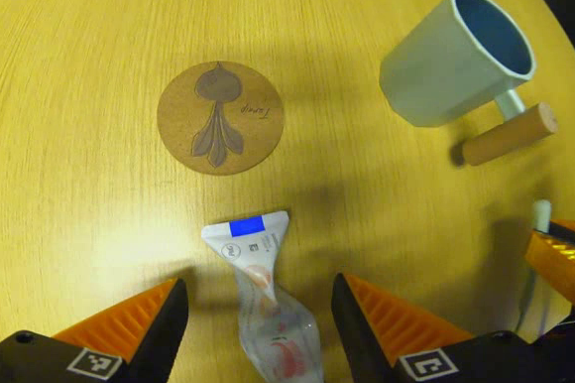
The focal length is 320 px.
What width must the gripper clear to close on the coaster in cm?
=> 8.5 cm.
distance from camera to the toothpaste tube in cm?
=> 14.4 cm.
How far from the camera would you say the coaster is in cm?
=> 21.1 cm.
